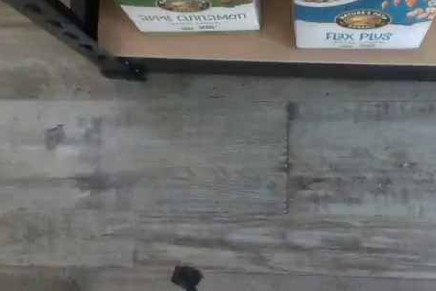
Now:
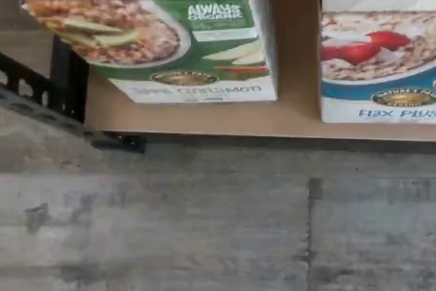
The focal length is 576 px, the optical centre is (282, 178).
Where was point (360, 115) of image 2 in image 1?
[327, 38]
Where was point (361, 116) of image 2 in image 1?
[328, 40]
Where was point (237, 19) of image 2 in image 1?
out of view
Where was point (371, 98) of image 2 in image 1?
[334, 20]
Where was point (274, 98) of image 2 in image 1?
[257, 28]
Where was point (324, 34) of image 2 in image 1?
out of view
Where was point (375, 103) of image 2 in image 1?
[338, 25]
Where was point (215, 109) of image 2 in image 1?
[208, 37]
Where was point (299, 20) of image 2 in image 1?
out of view
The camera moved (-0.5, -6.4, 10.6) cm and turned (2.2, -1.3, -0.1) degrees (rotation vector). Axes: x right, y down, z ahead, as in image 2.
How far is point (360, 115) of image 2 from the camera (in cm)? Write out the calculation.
In image 1: (327, 38)
Lens distortion: small
Corrected for the turn = (327, 38) rotated by (-2.2, 1.3, 0.1) degrees = (340, 61)
Disparity in y = 61 − 115 = -54 px
Pixels from centre = 61 − 178 = -117 px
Depth = (focal length × move down − pixels from centre × move ahead) ÷ disparity = (576 × (-6.4) − (-117) × 10.6) ÷ (-54) = (-3686.4 − (-1240.2)) ÷ (-54) = -2446.2 ÷ (-54) = 45.3 cm
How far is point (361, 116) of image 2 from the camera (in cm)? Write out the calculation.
In image 1: (328, 40)
Lens distortion: small
Corrected for the turn = (328, 40) rotated by (-2.2, 1.3, 0.1) degrees = (341, 63)
Disparity in y = 63 − 116 = -53 px
Pixels from centre = 63 − 178 = -115 px
Depth = (focal length × move down − pixels from centre × move ahead) ÷ disparity = (576 × (-6.4) − (-115) × 10.6) ÷ (-53) = (-3686.4 − (-1219)) ÷ (-53) = -2467.4 ÷ (-53) = 46.6 cm
